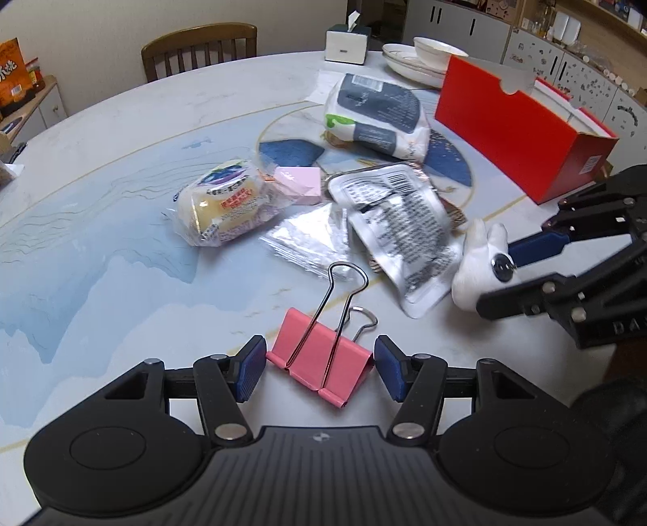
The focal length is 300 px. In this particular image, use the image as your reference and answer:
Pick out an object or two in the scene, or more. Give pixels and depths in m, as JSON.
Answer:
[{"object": "wrapped bun", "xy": [227, 206], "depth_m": 0.196}, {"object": "red box", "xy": [521, 134], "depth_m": 0.271}, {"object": "pink binder clip", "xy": [319, 359], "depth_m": 0.154}, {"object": "plush", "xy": [477, 259], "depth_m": 0.158}, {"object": "white-and-dark bag", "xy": [375, 117], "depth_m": 0.289}, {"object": "marble table", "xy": [121, 263], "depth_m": 0.206}]

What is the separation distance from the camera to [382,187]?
0.686ft

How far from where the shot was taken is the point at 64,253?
0.208 m

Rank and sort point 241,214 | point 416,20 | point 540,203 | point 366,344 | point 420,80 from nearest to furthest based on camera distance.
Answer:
point 366,344 < point 241,214 < point 540,203 < point 420,80 < point 416,20

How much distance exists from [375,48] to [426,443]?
3256mm

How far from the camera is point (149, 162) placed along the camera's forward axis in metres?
0.288

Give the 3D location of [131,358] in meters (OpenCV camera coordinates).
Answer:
(-0.122, 0.057, 0.163)

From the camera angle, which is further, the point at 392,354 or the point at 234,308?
the point at 234,308

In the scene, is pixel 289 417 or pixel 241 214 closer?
pixel 289 417

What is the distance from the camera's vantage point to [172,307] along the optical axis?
188 mm

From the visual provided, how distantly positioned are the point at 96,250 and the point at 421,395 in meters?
0.266

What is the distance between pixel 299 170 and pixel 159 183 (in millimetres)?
143

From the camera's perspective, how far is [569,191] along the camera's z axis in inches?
12.59

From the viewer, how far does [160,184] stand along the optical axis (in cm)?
26.4

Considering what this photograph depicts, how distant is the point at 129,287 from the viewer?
7.64 inches

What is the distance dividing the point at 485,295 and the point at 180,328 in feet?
0.609

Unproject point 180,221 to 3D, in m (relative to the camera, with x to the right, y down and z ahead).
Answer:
(-0.099, -0.035, 0.197)

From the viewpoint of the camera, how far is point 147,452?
45mm
